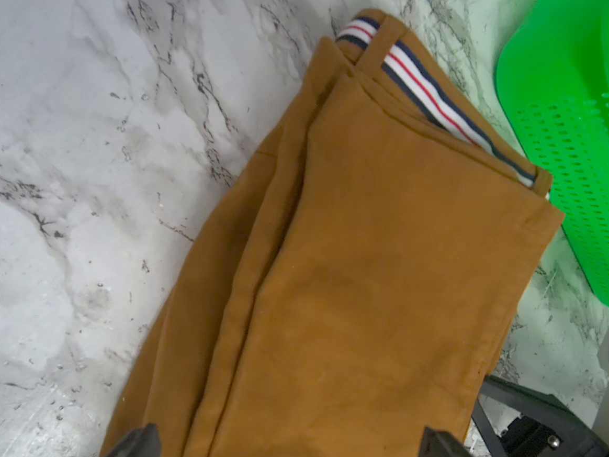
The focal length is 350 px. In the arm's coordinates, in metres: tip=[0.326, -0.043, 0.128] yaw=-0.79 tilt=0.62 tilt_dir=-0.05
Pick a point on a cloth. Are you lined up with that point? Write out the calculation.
Cloth: at (325, 341)
Going straight down, the gripper lands at: (197, 337)
Error right in the picture ≈ 0.069 m
Error up in the picture ≈ -0.010 m
Picture right, in the arm's axes = (cos(yaw), sin(yaw)) = (cos(-0.79), sin(-0.79)) = (0.704, -0.710)
Picture up, in the arm's axes = (-sin(yaw), cos(yaw)) = (0.710, 0.704)
Move = error right * picture right + error up * picture up = 0.069 * (0.704, -0.710) + (-0.010) * (0.710, 0.704) = (0.041, -0.056) m
Goal = tip + move = (0.326, -0.043) + (0.041, -0.056) = (0.367, -0.099) m
Distance to move = sqrt(0.041^2 + (-0.056)^2) = 0.069 m
Lined up (within 0.02 m)? 0.069 >= 0.02, so no
